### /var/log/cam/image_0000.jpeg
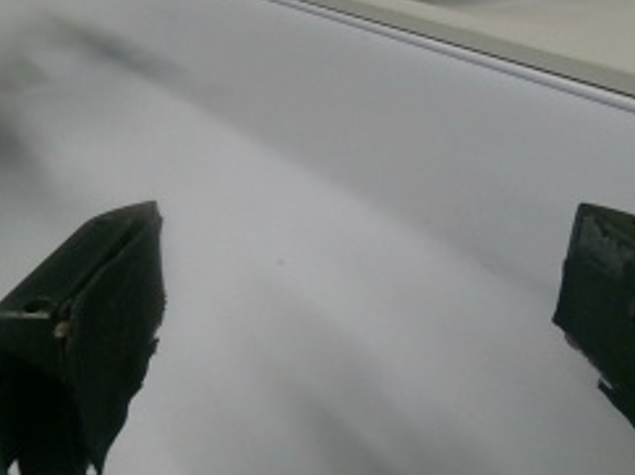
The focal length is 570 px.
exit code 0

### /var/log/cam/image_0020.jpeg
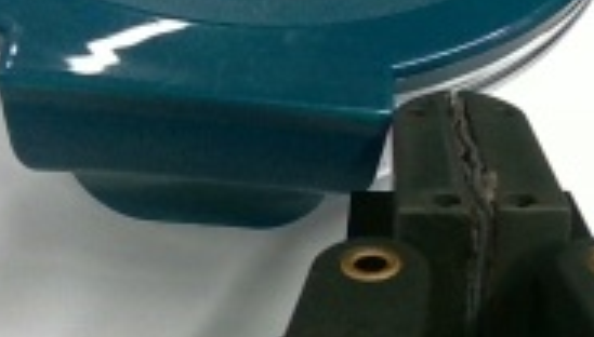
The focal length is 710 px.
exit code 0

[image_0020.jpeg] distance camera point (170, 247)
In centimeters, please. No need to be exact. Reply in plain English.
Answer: That's 15 cm.
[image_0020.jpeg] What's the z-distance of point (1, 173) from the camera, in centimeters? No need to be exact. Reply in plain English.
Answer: Estimated at 16 cm.
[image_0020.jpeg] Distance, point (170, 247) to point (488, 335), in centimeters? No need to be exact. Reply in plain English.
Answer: Roughly 9 cm in a straight line.
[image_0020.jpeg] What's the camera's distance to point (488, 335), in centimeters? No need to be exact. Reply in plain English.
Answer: 8 cm.
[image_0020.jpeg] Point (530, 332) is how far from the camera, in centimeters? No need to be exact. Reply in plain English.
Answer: It's 8 cm away.
